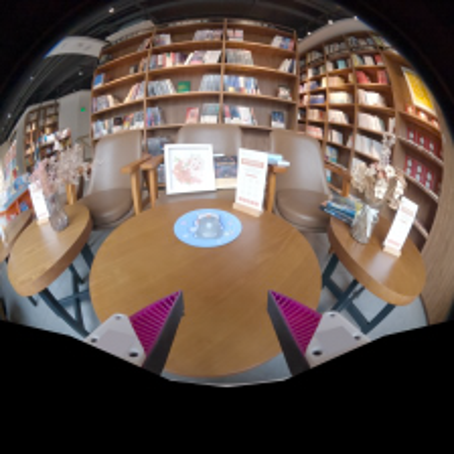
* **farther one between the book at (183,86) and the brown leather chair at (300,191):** book
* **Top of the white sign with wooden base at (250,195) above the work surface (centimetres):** 19.9
